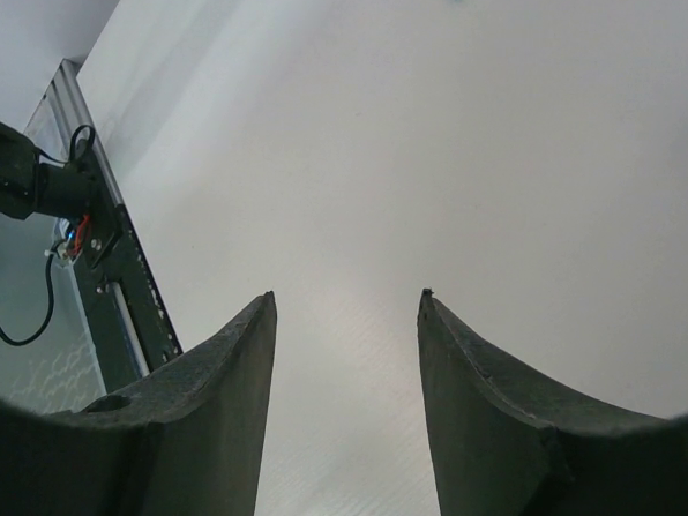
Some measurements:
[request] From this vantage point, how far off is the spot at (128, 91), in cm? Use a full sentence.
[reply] The spot at (128, 91) sits 64.5 cm from the camera.
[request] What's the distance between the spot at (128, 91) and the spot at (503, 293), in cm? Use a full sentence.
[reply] In the real scene, the spot at (128, 91) and the spot at (503, 293) are separated by 56.3 cm, point to point.
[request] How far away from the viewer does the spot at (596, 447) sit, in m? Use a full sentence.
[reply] Looking through the camera, the spot at (596, 447) is about 0.044 m away.
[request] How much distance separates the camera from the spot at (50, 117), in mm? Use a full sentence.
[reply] The spot at (50, 117) has a depth from the camera of 785 mm.
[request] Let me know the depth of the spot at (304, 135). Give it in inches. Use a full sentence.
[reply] The z-distance from the camera to the spot at (304, 135) is 17.0 in.
